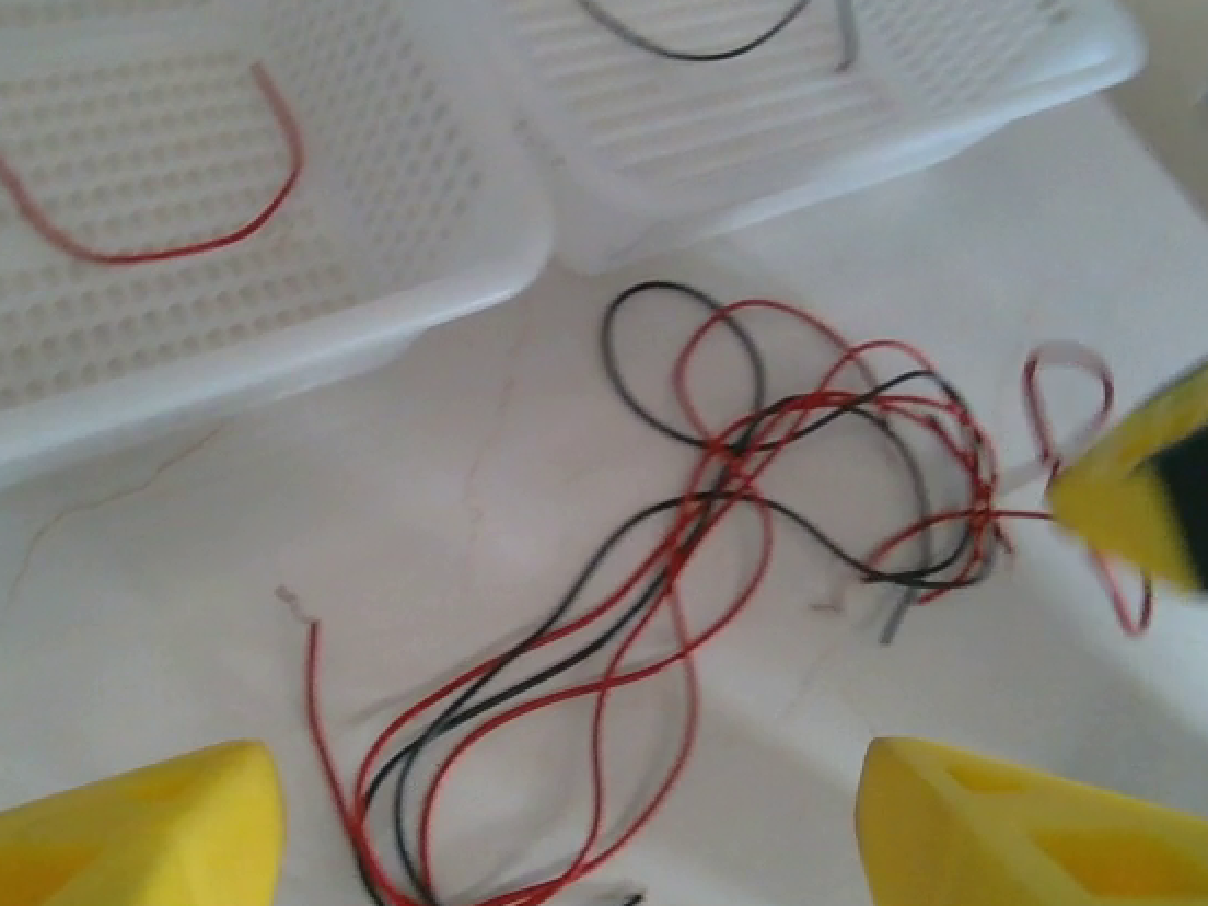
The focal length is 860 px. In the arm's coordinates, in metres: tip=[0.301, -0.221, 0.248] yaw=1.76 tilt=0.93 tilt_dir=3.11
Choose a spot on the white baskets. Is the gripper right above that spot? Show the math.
White baskets: pixel (510, 270)
Where the gripper would land: (378, 852)
Offset right in the image ≈ 0.018 m
Offset up in the image ≈ 0.167 m
Image right, in the arm's axes = (cos(yaw), sin(yaw)) = (cos(1.76), sin(1.76)) = (-0.188, 0.982)
Image up, in the arm's axes = (-sin(yaw), cos(yaw)) = (-0.982, -0.188)
Move = offset right × image right + offset up × image up = 0.018 × (-0.188, 0.982) + 0.167 × (-0.982, -0.188) = (-0.167, -0.014) m
Target = tip + move = (0.301, -0.221) + (-0.167, -0.014) = (0.134, -0.235) m
Distance to move = √((-0.167)² + (-0.014)²) = 0.168 m
Lined up (within 0.02 m)? 0.168 ≥ 0.02, so no
